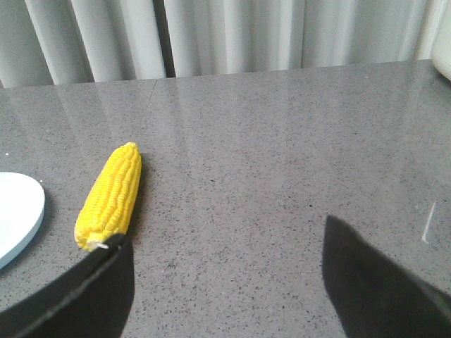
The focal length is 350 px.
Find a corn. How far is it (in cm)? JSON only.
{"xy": [106, 214], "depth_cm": 34.2}
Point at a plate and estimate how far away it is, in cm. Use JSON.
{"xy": [22, 198], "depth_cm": 42.7}
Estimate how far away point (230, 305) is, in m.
0.30
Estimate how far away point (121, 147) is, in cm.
45.3
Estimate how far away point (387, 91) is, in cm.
62.0
